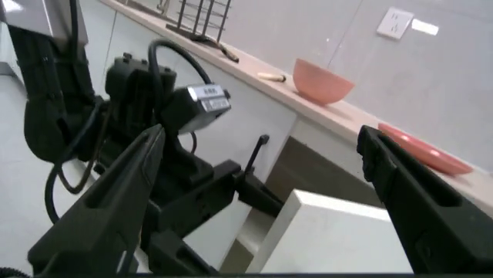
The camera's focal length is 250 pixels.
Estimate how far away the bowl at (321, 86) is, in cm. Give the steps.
True span ~ 12.2 cm
Opposite edges: (294, 73), (343, 97)
Apparent span = sqrt((343 - 294)**2 + (97 - 73)**2) = 55 px
Depth = focal length * true span / apparent span = 250 * 12.2 / 55 = 55.5 cm
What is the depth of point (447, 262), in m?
0.07
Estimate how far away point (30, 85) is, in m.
0.25
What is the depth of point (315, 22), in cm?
104.9
